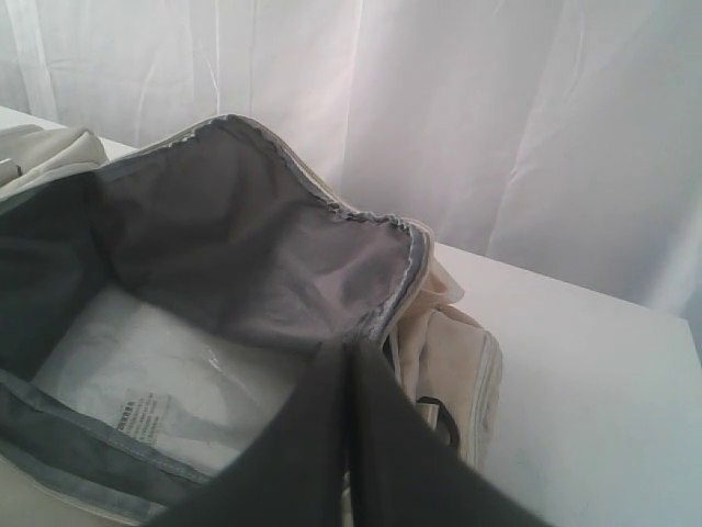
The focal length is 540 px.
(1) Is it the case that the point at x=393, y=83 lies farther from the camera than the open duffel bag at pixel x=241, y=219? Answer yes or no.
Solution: Yes.
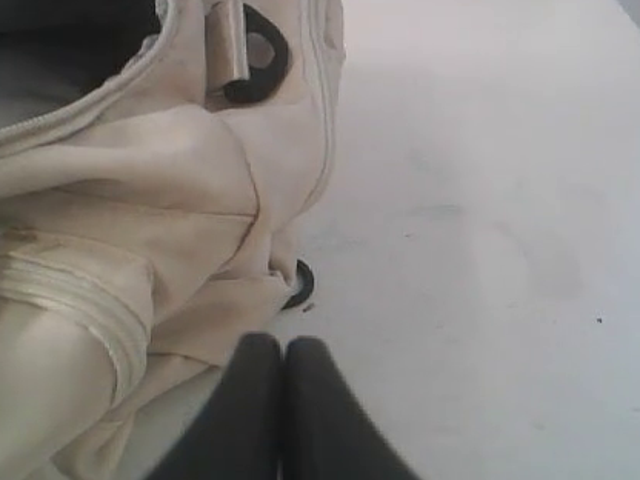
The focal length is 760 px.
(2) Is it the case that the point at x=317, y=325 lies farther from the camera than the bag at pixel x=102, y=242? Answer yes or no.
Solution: Yes.
